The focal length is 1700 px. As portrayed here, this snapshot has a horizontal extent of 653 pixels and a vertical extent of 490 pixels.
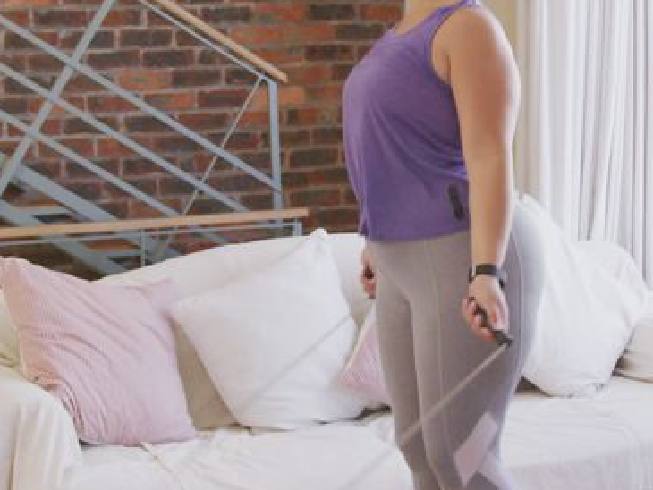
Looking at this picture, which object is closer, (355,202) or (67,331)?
(67,331)

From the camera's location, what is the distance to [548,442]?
4153 millimetres

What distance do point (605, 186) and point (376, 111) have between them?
7.66 ft

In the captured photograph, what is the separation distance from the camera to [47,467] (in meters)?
3.76

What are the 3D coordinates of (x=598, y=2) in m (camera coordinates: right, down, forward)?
(0.82, -0.73, 5.10)

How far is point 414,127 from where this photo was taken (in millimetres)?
2915

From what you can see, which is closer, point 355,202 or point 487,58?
point 487,58

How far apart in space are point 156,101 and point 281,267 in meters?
1.43

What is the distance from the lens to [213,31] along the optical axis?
5.47m

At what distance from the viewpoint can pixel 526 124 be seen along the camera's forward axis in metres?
5.15

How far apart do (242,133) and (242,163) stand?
158 mm

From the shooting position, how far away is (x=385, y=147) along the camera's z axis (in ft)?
9.60

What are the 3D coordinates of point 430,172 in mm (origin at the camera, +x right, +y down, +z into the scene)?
(178, -124, 2915)

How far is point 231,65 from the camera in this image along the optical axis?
232 inches

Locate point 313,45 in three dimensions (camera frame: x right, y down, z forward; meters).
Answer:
(-0.04, -0.70, 6.02)

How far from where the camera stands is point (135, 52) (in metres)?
5.77

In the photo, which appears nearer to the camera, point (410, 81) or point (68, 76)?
point (410, 81)

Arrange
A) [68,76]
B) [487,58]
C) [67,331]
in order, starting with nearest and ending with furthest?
1. [487,58]
2. [67,331]
3. [68,76]

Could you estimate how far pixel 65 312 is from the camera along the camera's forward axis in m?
4.27

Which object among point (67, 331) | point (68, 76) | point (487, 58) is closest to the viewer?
point (487, 58)

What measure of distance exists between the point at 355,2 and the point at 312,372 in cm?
204

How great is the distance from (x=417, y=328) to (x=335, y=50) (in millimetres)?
3197

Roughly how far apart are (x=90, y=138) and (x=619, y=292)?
1.96 metres
